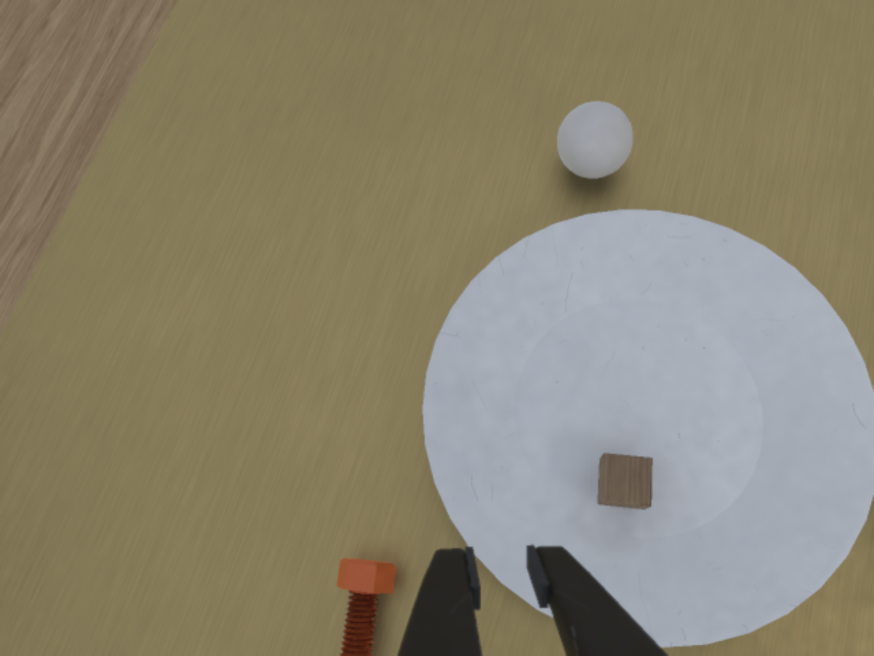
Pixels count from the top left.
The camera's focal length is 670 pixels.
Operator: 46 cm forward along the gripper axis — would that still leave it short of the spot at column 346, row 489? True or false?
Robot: False.
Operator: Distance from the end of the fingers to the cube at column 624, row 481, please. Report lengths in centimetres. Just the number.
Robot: 20.1
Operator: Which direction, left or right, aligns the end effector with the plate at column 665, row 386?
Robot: right
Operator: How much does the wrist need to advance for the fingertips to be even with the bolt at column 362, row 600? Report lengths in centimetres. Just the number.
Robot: 17.5
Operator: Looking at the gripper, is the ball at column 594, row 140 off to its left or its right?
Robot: right
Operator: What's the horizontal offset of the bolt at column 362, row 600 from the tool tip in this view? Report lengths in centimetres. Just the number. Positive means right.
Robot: -4.2
